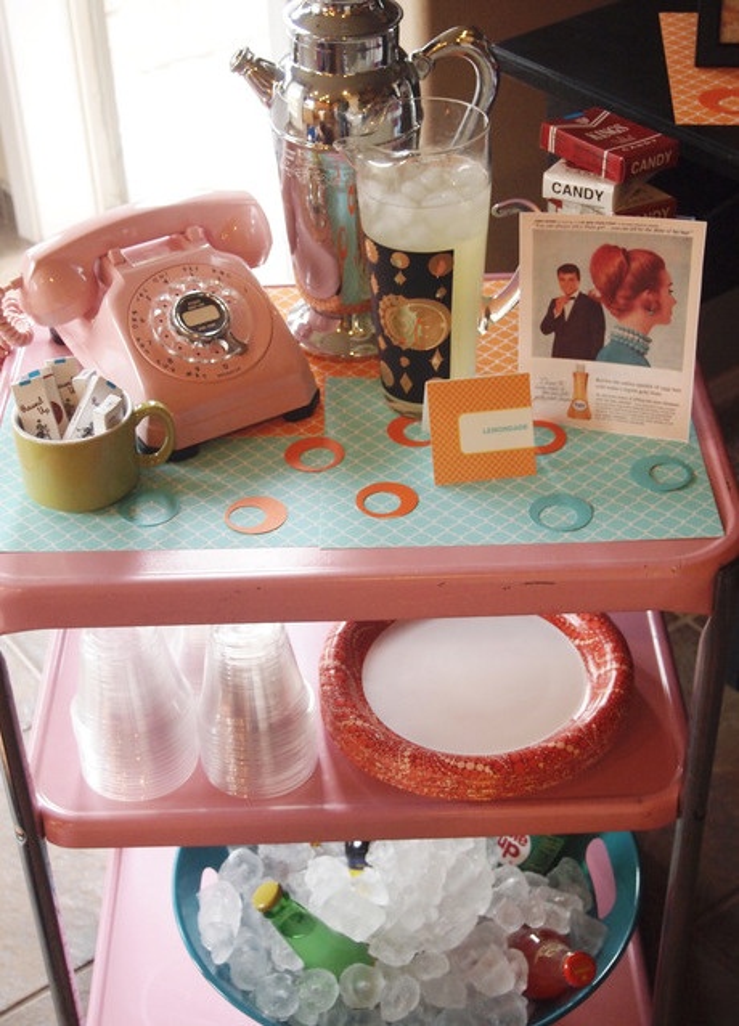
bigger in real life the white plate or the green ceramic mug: the white plate
